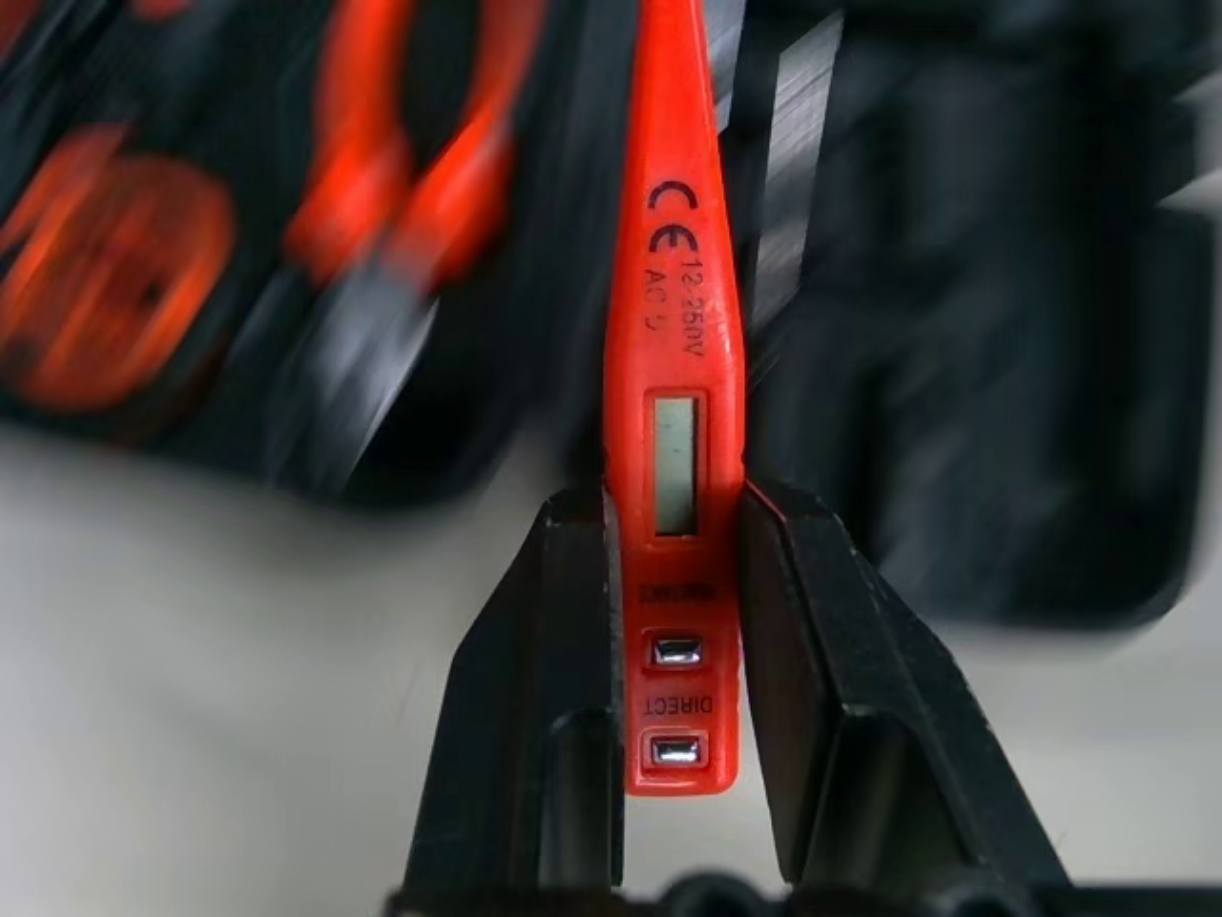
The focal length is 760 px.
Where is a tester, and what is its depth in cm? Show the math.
Location: (669, 459)
Edges: (606, 397), (743, 397)
Size in pixels = 743 − 606 = 137 px
True size ≈ 1.6 cm
Depth = focal length × true size ÷ size in pixels = 760 × 1.6 ÷ 137 = 8.9 cm
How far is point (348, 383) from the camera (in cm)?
15.3
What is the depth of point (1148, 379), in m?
0.164
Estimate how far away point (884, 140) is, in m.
0.170
